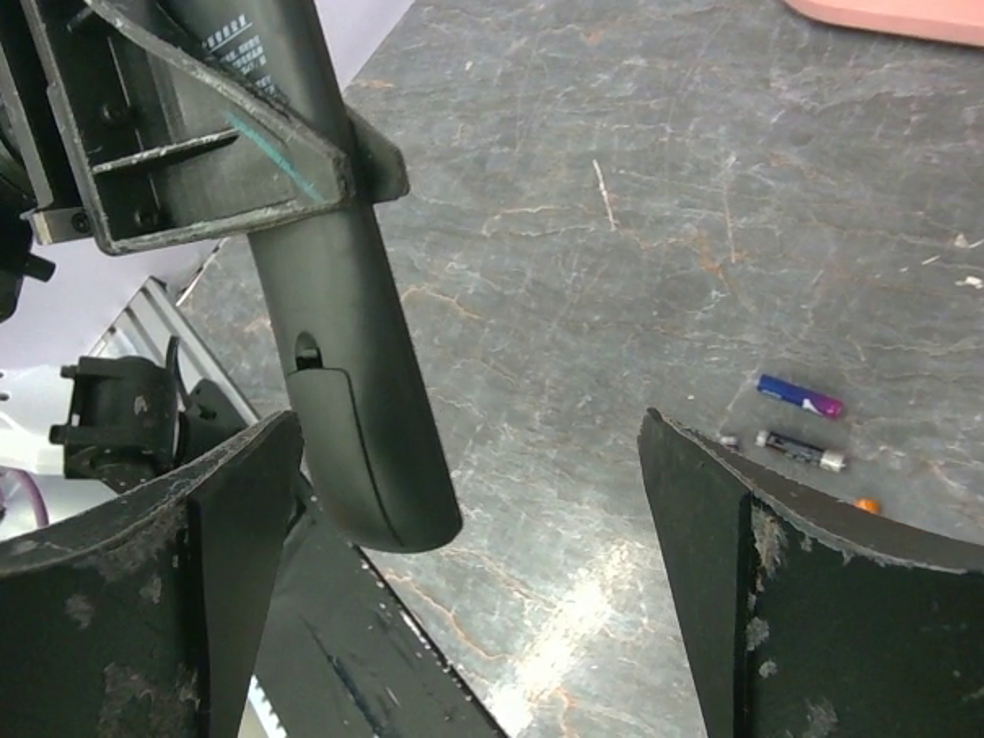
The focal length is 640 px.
What's the distance from my viewpoint to the batteries at pixel (797, 393)? Reply in plain English.
Answer: 343 millimeters or so.
Where does the little lid at pixel (331, 437) sit laterally compared with the fingertips? Reply in plain English.
Answer: 38 millimeters left.
At what distance from the camera does the little lid at pixel (331, 437) appear? Reply in plain English.
Answer: Roughly 179 millimeters from the viewpoint.
How far past the fingertips, in the pointing direction, is the remote control at pixel (349, 362)? Reply in plain English.
Answer: Roughly 26 millimeters ahead of the tips.
How far does the TCP still need to travel forward to reach the level of the notch at pixel (305, 347)? Reply in plain English.
Answer: It's 33 millimeters.
Determine whether the remote control at pixel (349, 362) is positioned to the right of the gripper in the frame.
Answer: no
